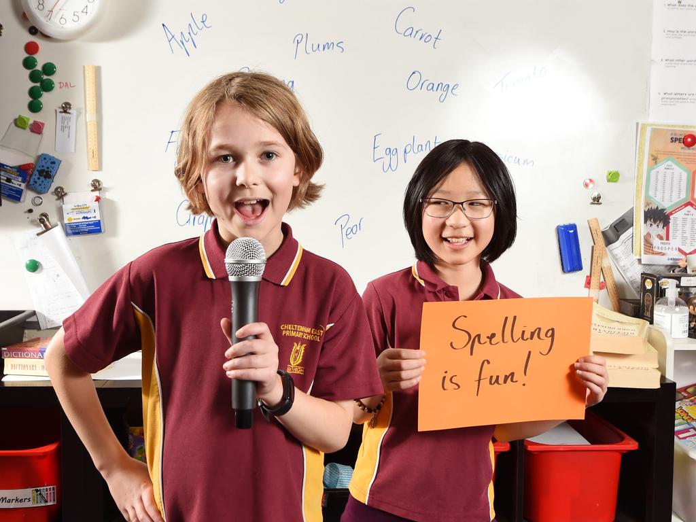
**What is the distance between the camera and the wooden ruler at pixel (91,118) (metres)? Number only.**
2.533

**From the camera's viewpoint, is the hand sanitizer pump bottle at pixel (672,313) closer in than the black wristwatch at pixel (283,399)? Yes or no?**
No

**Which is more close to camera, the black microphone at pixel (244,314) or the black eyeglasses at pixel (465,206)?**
black microphone

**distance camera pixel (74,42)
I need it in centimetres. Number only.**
251.4

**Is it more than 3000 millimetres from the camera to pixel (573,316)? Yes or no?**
No

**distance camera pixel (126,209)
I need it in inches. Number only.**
101.7

